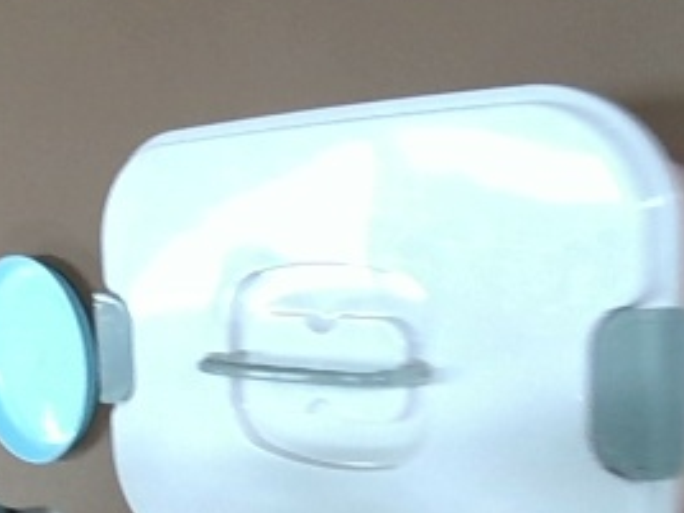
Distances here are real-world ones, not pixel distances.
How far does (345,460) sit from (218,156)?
165 mm

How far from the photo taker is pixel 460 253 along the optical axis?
42.1cm

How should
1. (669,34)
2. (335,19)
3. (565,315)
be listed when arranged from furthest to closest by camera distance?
(335,19) → (669,34) → (565,315)

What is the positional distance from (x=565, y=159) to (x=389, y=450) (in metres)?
0.154

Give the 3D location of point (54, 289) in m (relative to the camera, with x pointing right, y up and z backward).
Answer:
(-0.243, -0.029, -0.827)

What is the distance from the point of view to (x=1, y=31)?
2.865 feet

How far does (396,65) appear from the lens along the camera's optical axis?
0.619 metres

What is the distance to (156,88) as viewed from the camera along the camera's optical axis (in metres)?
0.752

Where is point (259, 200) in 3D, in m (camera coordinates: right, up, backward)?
(-0.041, 0.027, -0.491)

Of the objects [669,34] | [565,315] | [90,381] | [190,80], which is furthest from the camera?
[90,381]

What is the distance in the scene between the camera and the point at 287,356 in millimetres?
487

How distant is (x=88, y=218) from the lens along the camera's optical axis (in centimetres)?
81.0

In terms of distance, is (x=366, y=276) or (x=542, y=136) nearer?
(x=542, y=136)

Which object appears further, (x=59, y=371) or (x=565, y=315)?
(x=59, y=371)

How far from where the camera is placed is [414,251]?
0.437 metres

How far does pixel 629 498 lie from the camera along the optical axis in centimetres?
37.6

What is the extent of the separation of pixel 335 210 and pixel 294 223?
26 mm

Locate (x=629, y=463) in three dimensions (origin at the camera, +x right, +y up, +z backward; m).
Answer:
(0.108, -0.078, -0.371)

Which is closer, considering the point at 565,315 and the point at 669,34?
the point at 565,315

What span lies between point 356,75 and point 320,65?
0.099 ft

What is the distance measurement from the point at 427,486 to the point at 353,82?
0.292 meters

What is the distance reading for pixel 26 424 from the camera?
0.871 meters

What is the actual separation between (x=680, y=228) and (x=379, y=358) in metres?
0.144
